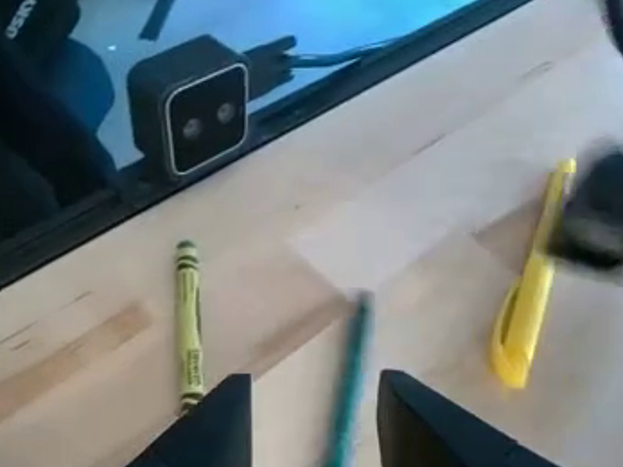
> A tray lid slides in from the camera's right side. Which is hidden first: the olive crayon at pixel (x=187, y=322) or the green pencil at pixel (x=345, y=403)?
The green pencil.
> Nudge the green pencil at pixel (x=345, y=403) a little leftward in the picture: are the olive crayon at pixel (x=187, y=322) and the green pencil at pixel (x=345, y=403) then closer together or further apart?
Closer together.
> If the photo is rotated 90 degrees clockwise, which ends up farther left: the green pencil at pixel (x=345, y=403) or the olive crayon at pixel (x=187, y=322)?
The green pencil.
